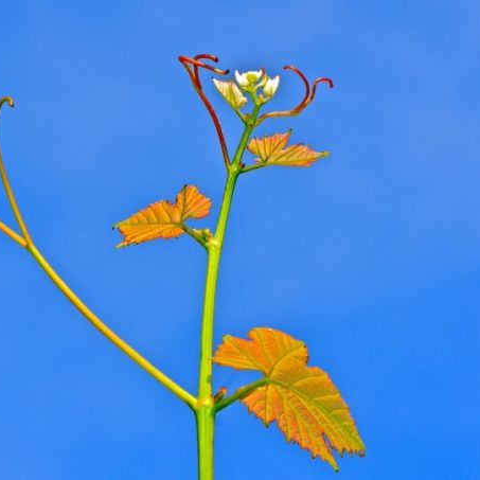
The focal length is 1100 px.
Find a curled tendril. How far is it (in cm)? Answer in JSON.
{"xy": [3, 176], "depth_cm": 36.6}
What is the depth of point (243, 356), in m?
0.354
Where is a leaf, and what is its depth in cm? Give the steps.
Position in the image: (294, 393)
Endpoints: (229, 335), (360, 456)
Span in the image = sqrt((360 - 229)**2 + (456 - 335)**2) = 178 px
Physical span ~ 5.8 cm
Depth = focal length * physical span / span in the image = 1100 * 5.8 / 178 = 35.8 cm
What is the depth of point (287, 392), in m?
0.357
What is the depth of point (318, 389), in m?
0.354
